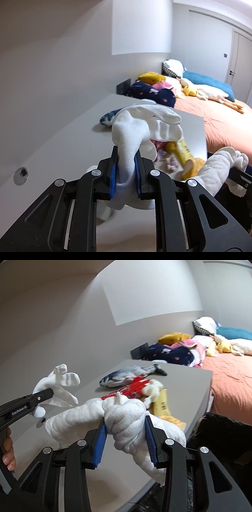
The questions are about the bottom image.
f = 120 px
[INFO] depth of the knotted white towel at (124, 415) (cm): 9.8
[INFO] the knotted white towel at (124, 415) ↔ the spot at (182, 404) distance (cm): 25.5
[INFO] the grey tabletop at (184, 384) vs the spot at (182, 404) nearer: spot at (182, 404)
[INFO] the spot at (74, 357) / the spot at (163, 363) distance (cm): 41.3
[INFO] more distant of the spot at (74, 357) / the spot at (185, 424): spot at (74, 357)
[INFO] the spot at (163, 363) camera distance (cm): 52.8
